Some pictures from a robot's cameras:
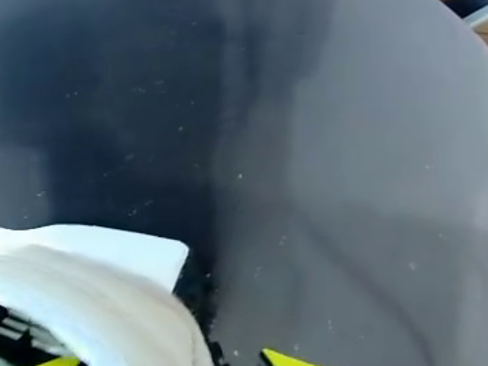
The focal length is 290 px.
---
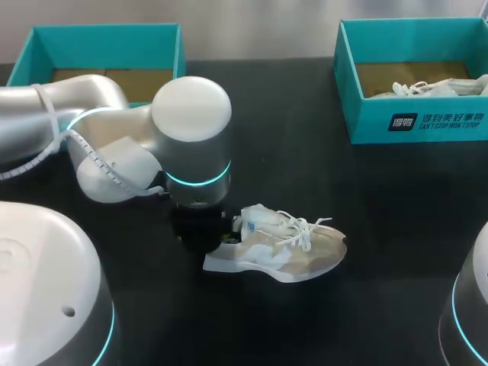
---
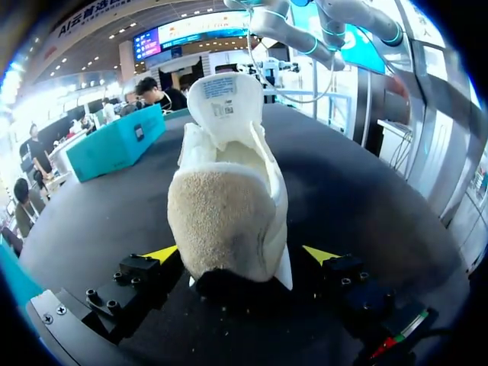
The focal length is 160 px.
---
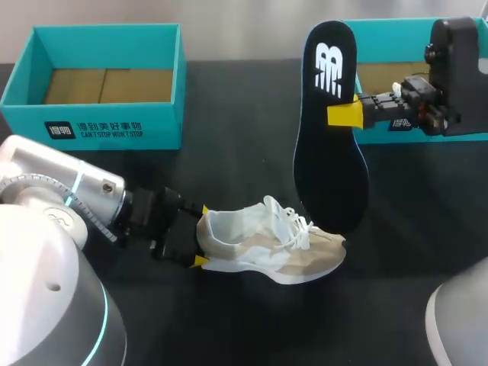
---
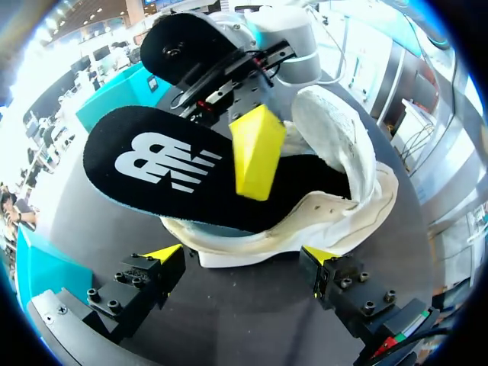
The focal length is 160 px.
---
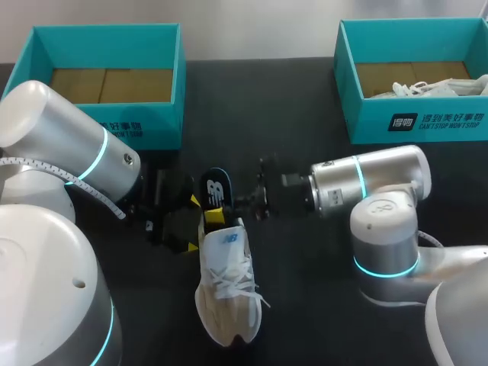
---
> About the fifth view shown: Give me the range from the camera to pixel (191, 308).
146 mm
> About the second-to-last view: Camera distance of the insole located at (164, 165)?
73 mm
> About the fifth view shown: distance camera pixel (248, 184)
75 mm
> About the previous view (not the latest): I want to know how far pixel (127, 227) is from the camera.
206 mm
